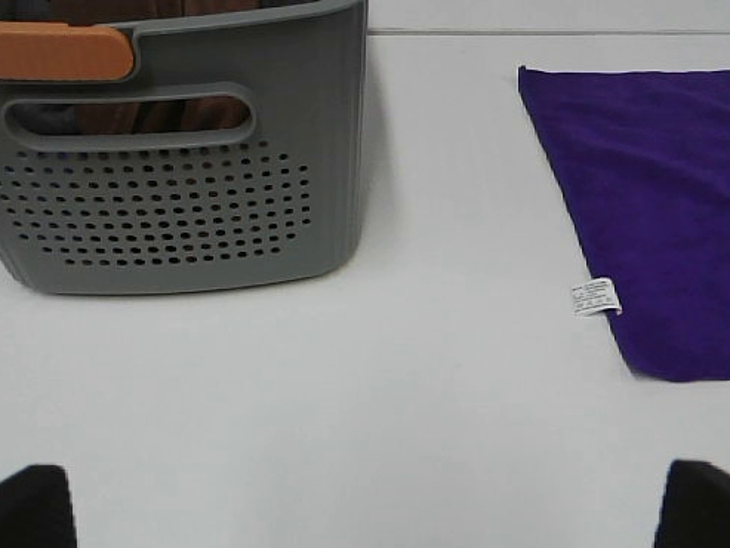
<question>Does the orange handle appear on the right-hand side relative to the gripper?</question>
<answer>no</answer>
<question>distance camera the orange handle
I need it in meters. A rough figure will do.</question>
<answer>0.32</answer>
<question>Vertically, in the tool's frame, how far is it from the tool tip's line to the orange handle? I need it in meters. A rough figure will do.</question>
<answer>up 0.07</answer>
